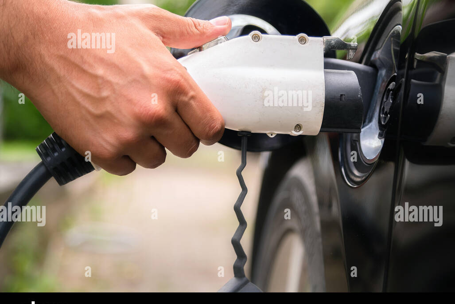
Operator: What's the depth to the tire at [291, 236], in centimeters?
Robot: 176.1 cm
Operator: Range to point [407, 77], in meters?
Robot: 1.156 m
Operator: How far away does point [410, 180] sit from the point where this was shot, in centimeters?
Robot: 112.7 cm
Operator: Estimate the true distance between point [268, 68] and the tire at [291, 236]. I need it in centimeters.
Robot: 68.9 cm
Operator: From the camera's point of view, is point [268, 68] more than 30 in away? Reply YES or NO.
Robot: YES
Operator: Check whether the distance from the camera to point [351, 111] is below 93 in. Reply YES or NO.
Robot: YES
